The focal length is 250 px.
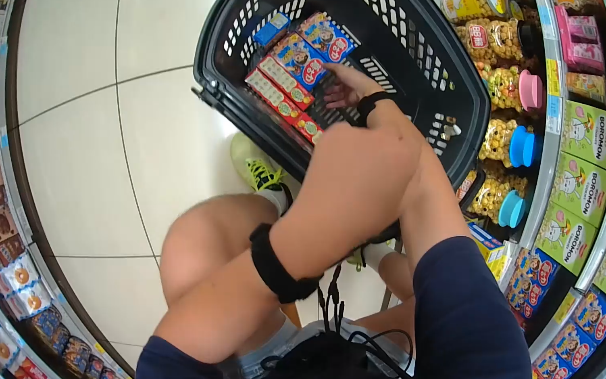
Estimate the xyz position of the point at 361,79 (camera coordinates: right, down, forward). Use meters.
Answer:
(0.108, -0.201, 0.415)

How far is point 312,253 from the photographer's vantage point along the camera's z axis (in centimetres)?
17.3

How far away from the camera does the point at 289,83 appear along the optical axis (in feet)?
1.711

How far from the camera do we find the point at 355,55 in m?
0.600

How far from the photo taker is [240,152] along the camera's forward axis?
65.6 cm

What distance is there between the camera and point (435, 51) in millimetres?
358

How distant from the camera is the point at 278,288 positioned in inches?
7.23

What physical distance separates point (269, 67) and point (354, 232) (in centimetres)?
46.0

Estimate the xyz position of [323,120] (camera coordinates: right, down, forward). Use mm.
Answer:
(57, -189, 658)

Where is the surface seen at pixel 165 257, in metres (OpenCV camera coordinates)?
(-0.164, 0.082, 0.257)

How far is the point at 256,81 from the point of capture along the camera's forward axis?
50.9cm

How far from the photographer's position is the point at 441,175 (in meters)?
0.275

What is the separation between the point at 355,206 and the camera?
0.567 ft
